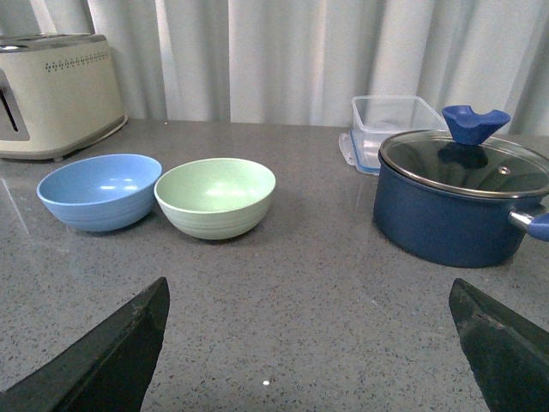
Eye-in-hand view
How far ahead of the fingertips is the green bowl near 214,199, measured along the gripper's pointing direction?
=> 305mm.
how far left or right do the fingers have to go to be in line with the blue bowl near 101,193
=> Left: 233mm.
What's the remaining forward stroke to the blue bowl near 101,193?
=> 314mm.
